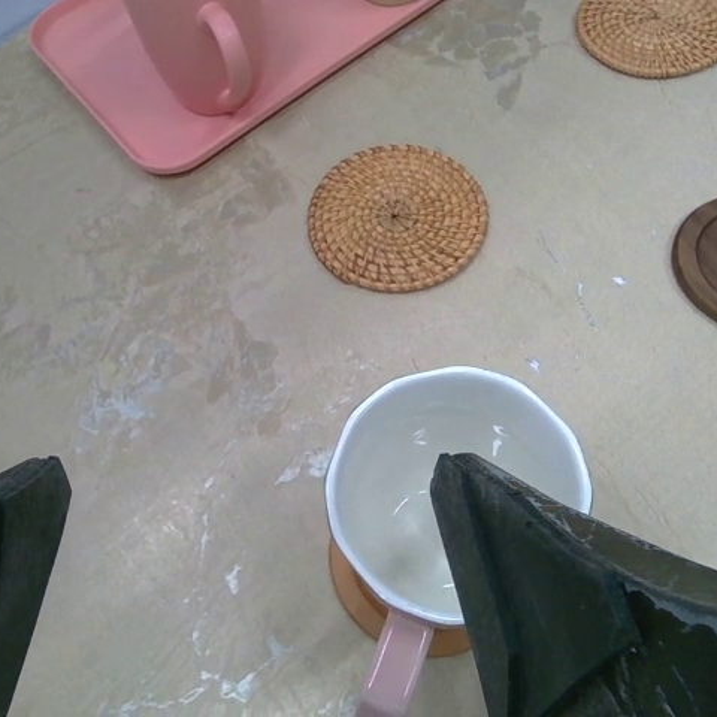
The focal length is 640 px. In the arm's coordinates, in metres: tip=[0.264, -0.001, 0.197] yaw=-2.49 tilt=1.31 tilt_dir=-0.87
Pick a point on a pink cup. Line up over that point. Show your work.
Pink cup: at (199, 33)
Where the gripper would land: (336, 587)
Offset right in the picture ≈ -0.060 m
Offset up in the picture ≈ 0.294 m
Picture right, in the arm's axes = (cos(yaw), sin(yaw)) = (cos(-2.49), sin(-2.49)) = (-0.795, -0.606)
Picture up, in the arm's axes = (-sin(yaw), cos(yaw)) = (0.606, -0.795)
Move = offset right * picture right + offset up * picture up = -0.060 * (-0.795, -0.606) + 0.294 * (0.606, -0.795) = (0.226, -0.197) m
New position = tip + move = (0.264, -0.001) + (0.226, -0.197) = (0.490, -0.198) m
Length of the move = sqrt(0.226^2 + (-0.197)^2) = 0.300 m
Lined up before the move (within 0.02 m)? 0.300 >= 0.02, so no
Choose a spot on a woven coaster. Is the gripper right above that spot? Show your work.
Woven coaster: at (396, 215)
Where the gripper would land: (336, 587)
Offset right in the picture ≈ 0.044 m
Offset up in the picture ≈ 0.211 m
Picture right, in the arm's axes = (cos(yaw), sin(yaw)) = (cos(-2.49), sin(-2.49)) = (-0.795, -0.606)
Picture up, in the arm's axes = (-sin(yaw), cos(yaw)) = (0.606, -0.795)
Move = offset right * picture right + offset up * picture up = 0.044 * (-0.795, -0.606) + 0.211 * (0.606, -0.795) = (0.093, -0.194) m
New position = tip + move = (0.264, -0.001) + (0.093, -0.194) = (0.357, -0.195) m
Length of the move = sqrt(0.093^2 + (-0.194)^2) = 0.215 m
Lined up (within 0.02 m)? 0.215 >= 0.02, so no
